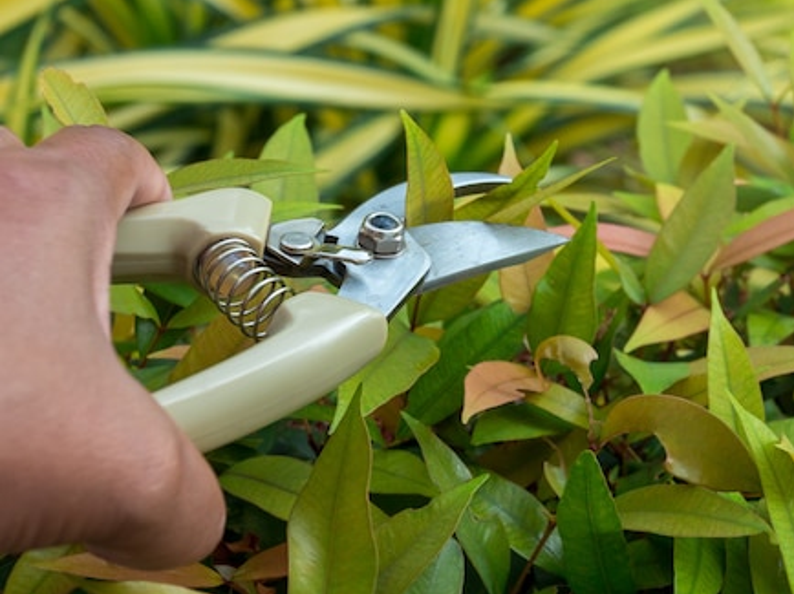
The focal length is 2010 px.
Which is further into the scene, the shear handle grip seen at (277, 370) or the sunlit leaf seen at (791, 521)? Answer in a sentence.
The sunlit leaf sits farther back.
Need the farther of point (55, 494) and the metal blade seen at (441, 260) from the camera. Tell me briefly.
Farther: the metal blade seen at (441, 260)
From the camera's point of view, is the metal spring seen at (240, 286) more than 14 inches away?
Yes.
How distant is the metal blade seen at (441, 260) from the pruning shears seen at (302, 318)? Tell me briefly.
Somewhere around 4.0 inches.
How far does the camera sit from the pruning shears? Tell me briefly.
Depth: 23.7 inches.
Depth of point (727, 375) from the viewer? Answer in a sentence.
Point (727, 375) sits about 27.8 inches away.
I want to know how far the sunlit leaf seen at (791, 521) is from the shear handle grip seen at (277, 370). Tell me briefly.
Looks like 7.5 inches.
